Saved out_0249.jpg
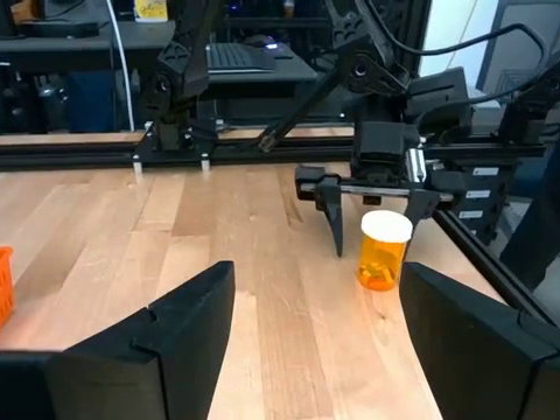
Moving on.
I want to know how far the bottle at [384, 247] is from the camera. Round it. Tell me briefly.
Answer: 34 centimetres or so.
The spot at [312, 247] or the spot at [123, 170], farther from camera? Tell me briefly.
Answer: the spot at [123, 170]
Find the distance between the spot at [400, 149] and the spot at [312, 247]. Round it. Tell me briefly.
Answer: Straight line: 14 centimetres.
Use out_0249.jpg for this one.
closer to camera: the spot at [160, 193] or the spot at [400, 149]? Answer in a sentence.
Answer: The spot at [400, 149] is the nearer one.
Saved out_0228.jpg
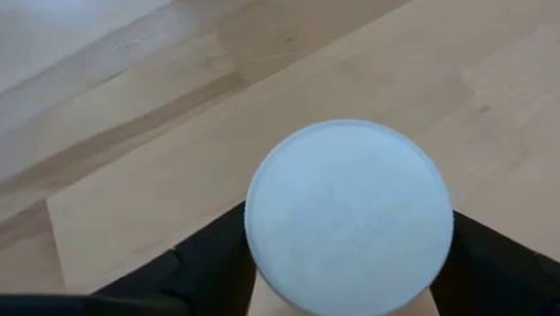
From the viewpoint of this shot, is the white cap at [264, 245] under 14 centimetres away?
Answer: Yes
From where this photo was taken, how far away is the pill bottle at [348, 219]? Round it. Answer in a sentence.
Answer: The pill bottle at [348, 219] sits about 8 centimetres away.
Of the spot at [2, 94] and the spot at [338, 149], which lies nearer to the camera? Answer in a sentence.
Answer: I'd say the spot at [338, 149].
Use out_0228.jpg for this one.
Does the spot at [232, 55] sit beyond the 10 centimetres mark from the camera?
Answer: Yes
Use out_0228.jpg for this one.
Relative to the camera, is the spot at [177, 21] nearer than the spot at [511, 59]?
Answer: No
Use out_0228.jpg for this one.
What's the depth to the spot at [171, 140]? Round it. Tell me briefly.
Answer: Around 18 centimetres.
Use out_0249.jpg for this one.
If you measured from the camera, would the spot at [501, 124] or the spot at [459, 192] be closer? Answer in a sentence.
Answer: It looks like the spot at [459, 192] is nearer.
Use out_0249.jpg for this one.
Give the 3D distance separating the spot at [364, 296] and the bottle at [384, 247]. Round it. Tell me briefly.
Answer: 5 centimetres
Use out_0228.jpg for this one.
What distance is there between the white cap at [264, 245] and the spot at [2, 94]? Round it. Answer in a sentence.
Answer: It's about 20 centimetres.
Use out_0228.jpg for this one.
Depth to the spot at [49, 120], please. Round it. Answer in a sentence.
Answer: Its depth is about 20 centimetres.
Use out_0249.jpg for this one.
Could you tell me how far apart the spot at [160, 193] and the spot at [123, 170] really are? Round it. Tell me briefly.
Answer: Just about 11 centimetres.
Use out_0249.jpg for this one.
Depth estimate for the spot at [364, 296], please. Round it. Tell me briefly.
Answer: Depth: 36 centimetres.
